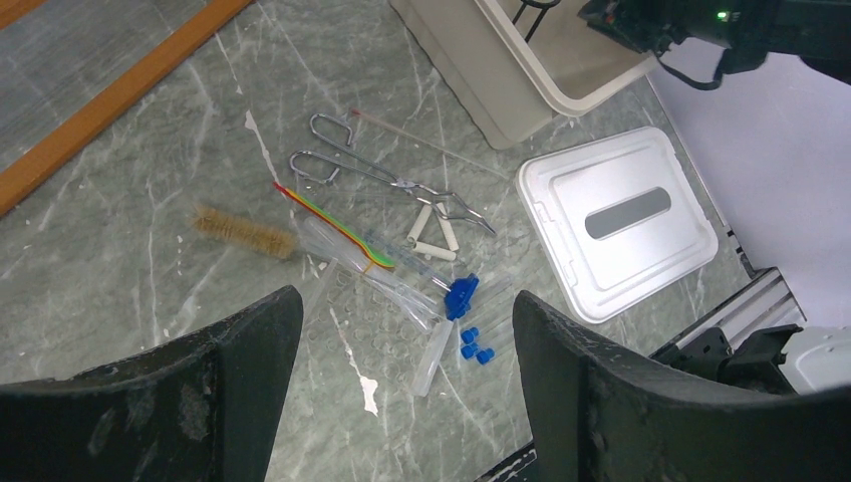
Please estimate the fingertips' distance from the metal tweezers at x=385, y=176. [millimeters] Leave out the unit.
341
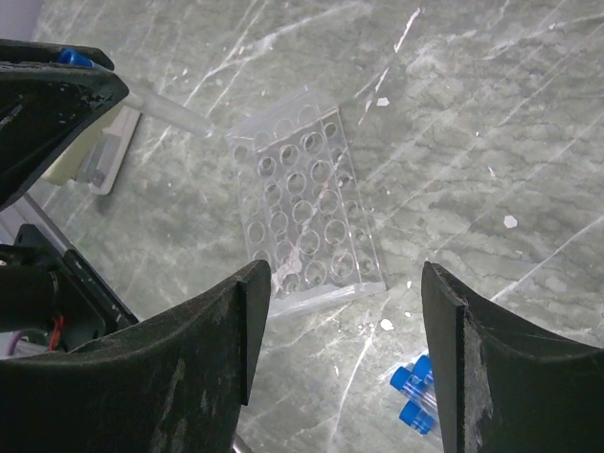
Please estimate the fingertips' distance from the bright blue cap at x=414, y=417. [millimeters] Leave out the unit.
125
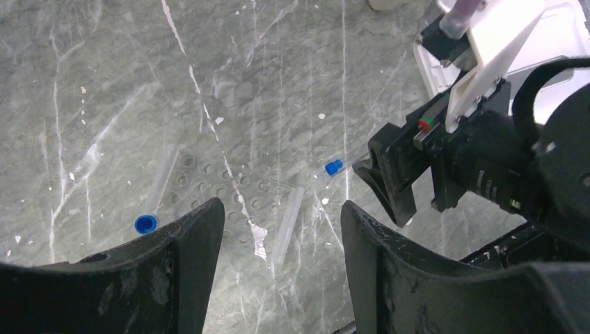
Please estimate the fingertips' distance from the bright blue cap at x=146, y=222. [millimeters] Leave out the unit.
119
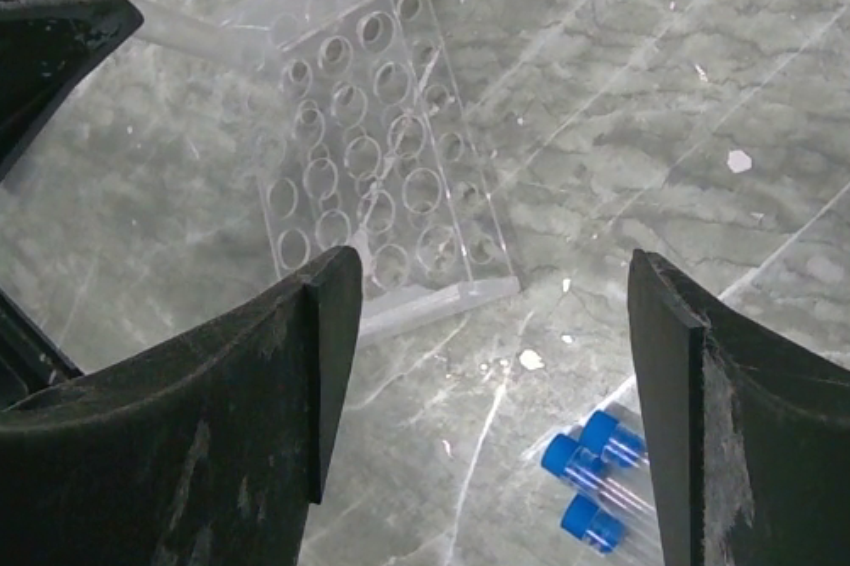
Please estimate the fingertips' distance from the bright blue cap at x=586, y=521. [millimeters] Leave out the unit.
117
